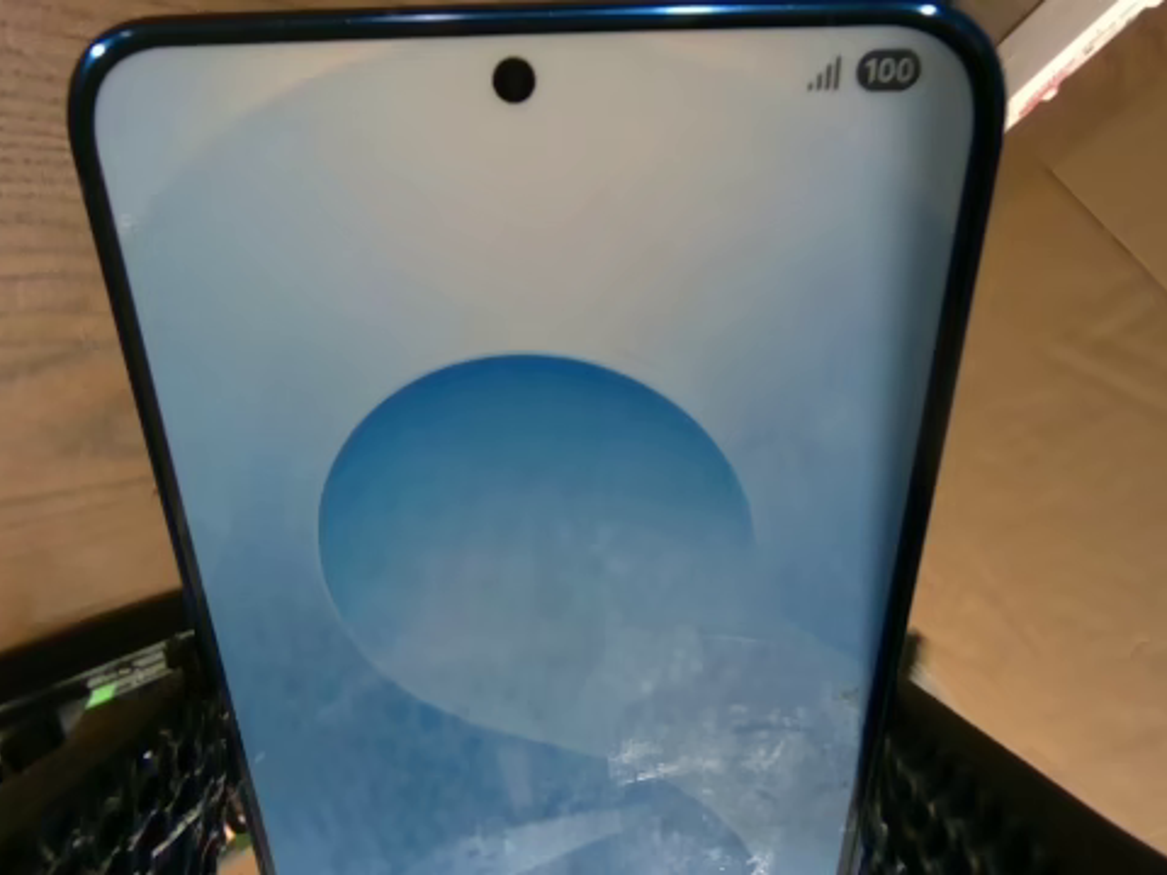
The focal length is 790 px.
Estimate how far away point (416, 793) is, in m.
0.09
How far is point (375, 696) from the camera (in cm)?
8.6
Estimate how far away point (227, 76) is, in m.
0.06
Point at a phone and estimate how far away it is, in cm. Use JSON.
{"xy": [538, 253], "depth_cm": 6.8}
